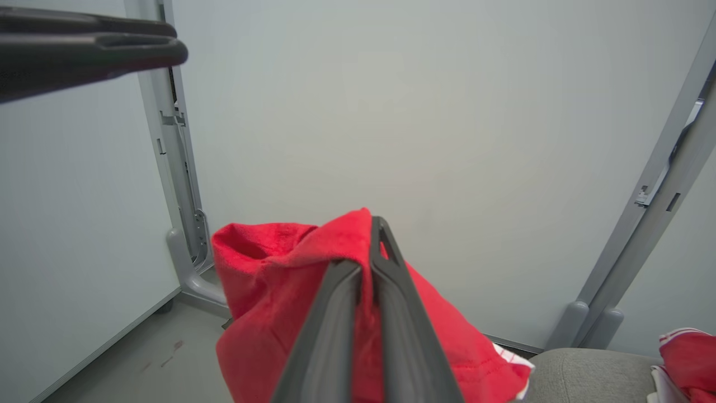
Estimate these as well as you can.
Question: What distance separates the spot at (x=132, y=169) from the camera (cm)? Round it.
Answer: 54

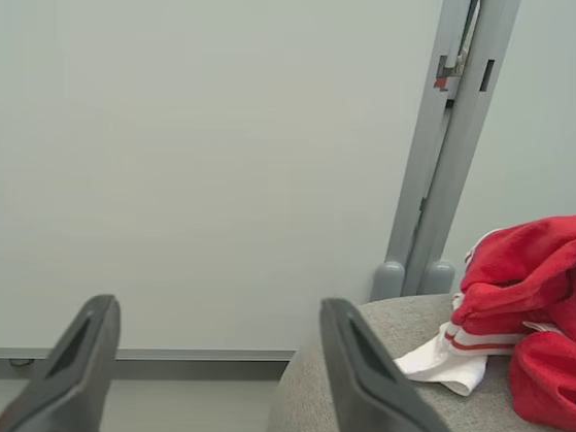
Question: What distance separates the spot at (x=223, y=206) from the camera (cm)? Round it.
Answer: 65

